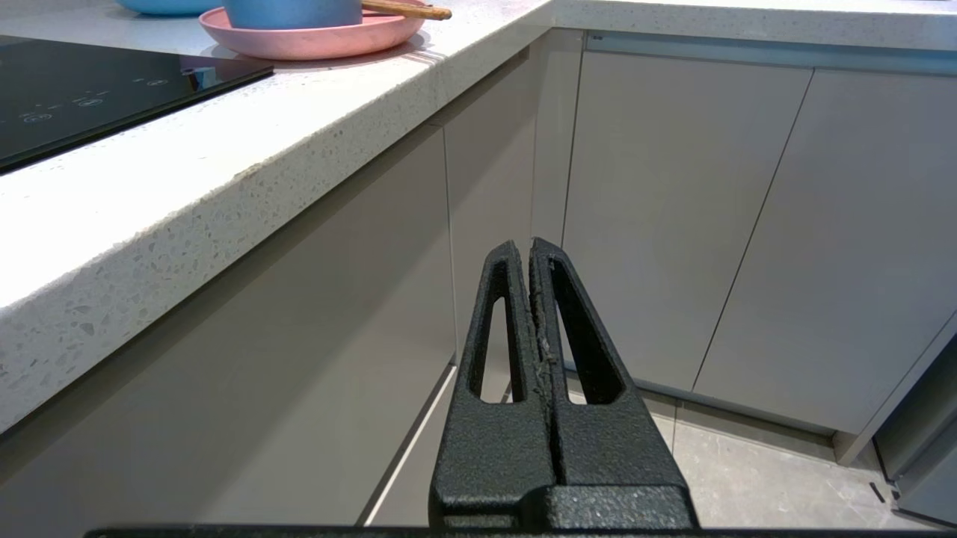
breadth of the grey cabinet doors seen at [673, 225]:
30.7 cm
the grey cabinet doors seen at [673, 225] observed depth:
84.0 cm
